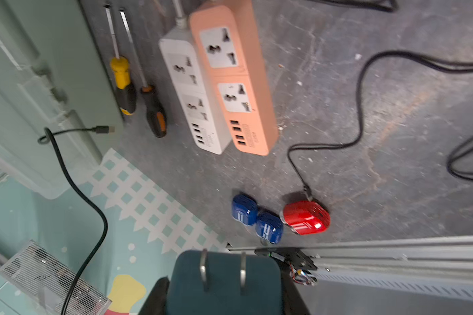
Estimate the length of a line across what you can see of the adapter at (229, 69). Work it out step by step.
Physical size ≈ 5.7 cm
Opposite edges: (208, 74), (264, 62)
Size in pixels = √((264 - 208)² + (74 - 62)²) = 57 px
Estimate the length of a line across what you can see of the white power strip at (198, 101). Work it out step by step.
Physical size ≈ 15.9 cm
Opposite edges: (172, 29), (218, 154)
Size in pixels = √((218 - 172)² + (154 - 29)²) = 133 px
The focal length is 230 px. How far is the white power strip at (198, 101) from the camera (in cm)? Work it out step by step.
Depth = focal length × physical size / size in pixels = 230 × 15.9 / 133 = 27.5 cm
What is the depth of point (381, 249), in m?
0.335
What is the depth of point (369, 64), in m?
0.178
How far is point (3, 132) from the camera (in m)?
0.322
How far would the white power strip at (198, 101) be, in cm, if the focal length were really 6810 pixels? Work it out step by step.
Depth = focal length × physical size / size in pixels = 6810 × 15.9 / 133 = 814.1 cm
